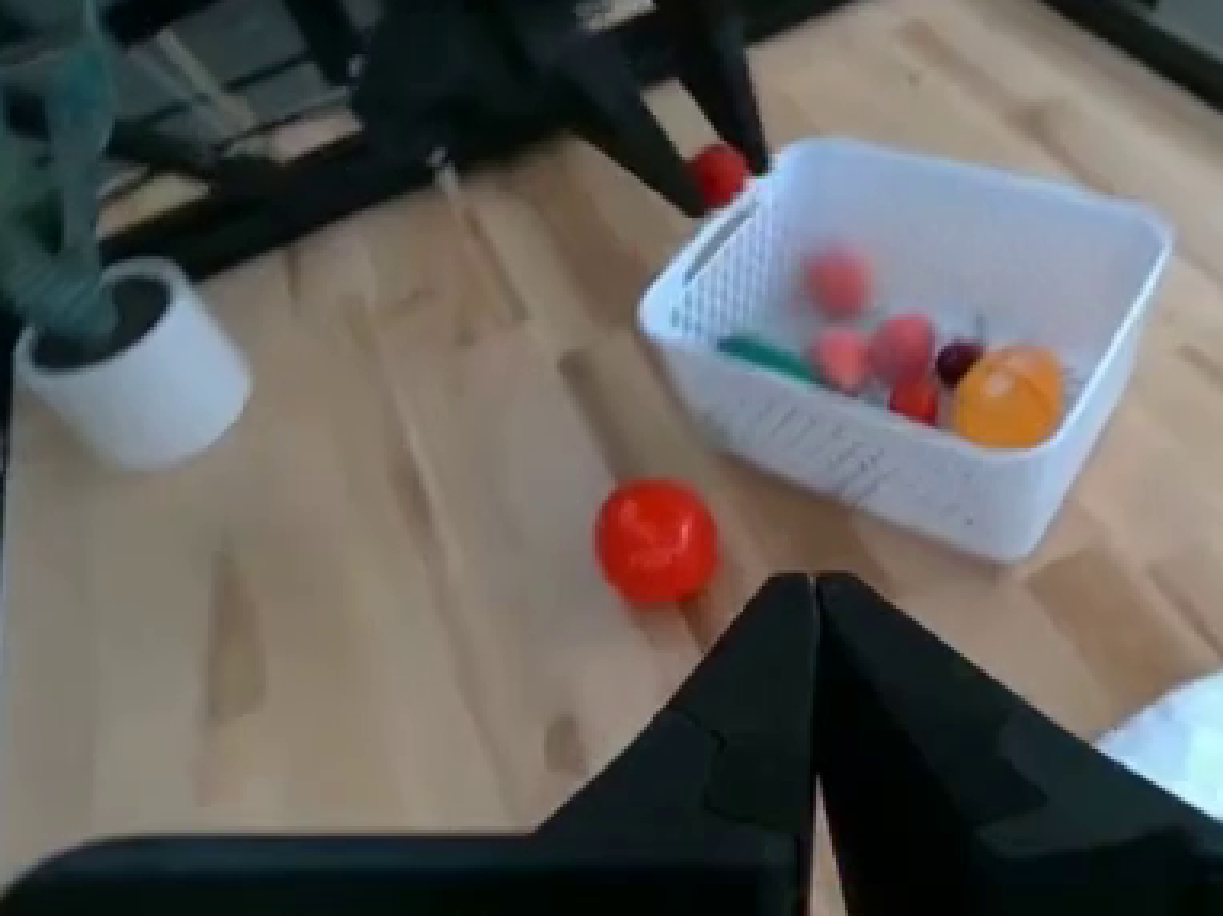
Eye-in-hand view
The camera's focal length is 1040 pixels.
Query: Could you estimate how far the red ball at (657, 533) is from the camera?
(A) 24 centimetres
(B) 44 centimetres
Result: B
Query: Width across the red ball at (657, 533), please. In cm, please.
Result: 5 centimetres
